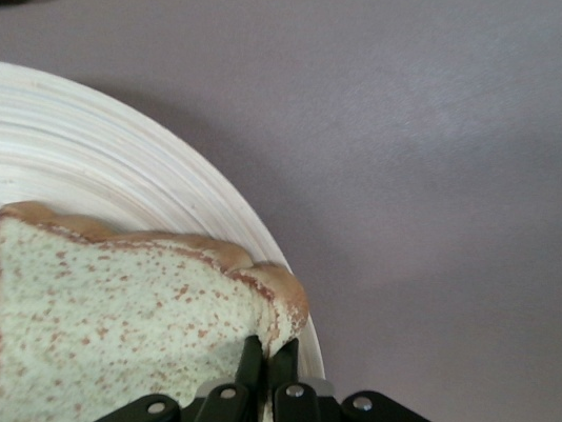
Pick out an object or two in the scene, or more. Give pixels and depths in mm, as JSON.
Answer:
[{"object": "speckled brown bread", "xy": [118, 316], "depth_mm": 160}, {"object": "light wooden plate", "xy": [86, 158], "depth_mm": 161}]

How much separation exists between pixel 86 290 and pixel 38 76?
8.1 centimetres

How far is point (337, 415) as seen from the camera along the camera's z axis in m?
0.11

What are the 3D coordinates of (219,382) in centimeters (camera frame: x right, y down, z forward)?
(-1.9, 5.4, 12.8)

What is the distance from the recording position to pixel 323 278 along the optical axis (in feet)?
0.69

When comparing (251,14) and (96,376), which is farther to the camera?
(251,14)

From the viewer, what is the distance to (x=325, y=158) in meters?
0.20

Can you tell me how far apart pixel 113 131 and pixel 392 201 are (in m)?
0.13

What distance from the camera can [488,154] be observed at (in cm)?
20.8

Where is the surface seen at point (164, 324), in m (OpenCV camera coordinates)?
(-0.045, 0.044, 0.160)

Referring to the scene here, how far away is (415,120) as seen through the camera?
0.20 m

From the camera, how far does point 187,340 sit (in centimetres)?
16.0

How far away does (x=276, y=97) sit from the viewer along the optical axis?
202 millimetres

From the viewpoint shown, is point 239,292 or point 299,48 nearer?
point 239,292

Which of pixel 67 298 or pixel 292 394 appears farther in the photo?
pixel 67 298

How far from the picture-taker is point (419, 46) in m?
0.20

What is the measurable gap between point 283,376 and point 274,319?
22mm

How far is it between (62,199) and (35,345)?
5.8cm
